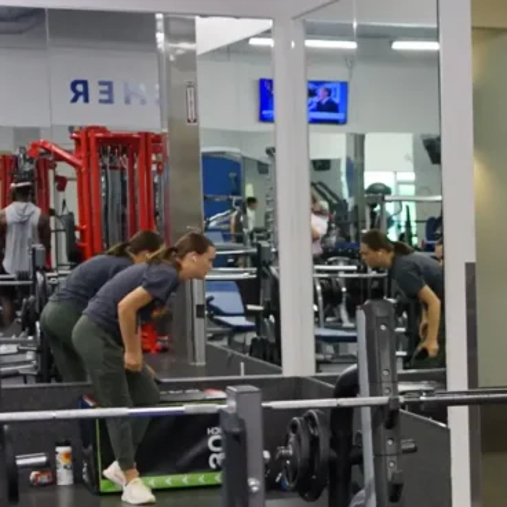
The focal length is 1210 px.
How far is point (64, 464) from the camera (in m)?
7.156
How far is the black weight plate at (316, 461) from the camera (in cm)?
381.1
